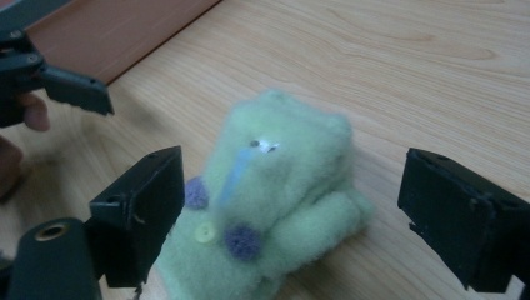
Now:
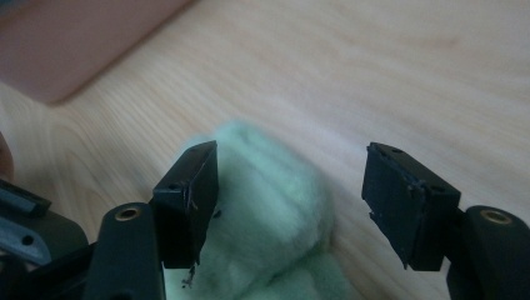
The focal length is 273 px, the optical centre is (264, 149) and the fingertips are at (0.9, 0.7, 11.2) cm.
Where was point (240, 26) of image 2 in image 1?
[251, 30]
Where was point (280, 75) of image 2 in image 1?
[293, 66]
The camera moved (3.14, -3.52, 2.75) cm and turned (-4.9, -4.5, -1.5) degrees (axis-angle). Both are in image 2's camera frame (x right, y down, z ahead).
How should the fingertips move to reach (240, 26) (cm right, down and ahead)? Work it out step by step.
In image 1: (251, 30)
Lens distortion: small
Without the rotation = (251, 30) rotated by (4.9, 4.5, 1.5) degrees = (276, 1)
Parallax in x = 276 - 240 = 36 px
Pixels from centre = 276 - 264 = 12 px
Depth = (focal length × move right - pixels from centre × move ahead) / parallax = (273 × 3.14 - 12 × 2.75) / 36 = (857.22 - 33) / 36 = 824.22 / 36 = 22.9 cm
Right of the camera = (x - centre x) × depth / focal length = (240 - 264) × 22.9 / 273 = -2.0 cm
Down from the camera = (y - centre y) × depth / focal length = (26 - 149) × 22.9 / 273 = -10.3 cm
From the fingertips = (right, down, depth) - fingertips = (-2.0, -10.3, 22.9) - (0.9, 0.7, 11.2) = (-2.9, -11.0, 11.7) cm
Between the fingers? no
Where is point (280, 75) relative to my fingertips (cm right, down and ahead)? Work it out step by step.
In image 1: (293, 66)
Lens distortion: small
Without the rotation = (293, 66) rotated by (4.9, 4.5, 1.5) degrees = (319, 40)
Parallax in x = 319 - 280 = 39 px
Pixels from centre = 319 - 264 = 55 px
Depth = (focal length × move right - pixels from centre × move ahead) / parallax = (273 × 3.14 - 55 × 2.75) / 39 = (857.22 - 151.25) / 39 = 705.97 / 39 = 18.1 cm
Right of the camera = (x - centre x) × depth / focal length = (280 - 264) × 18.1 / 273 = 1.1 cm
Down from the camera = (y - centre y) × depth / focal length = (75 - 149) × 18.1 / 273 = -4.9 cm
From the fingertips = (right, down, depth) - fingertips = (1.1, -4.9, 18.1) - (0.9, 0.7, 11.2) = (0.2, -5.6, 6.9) cm
Between the fingers? no
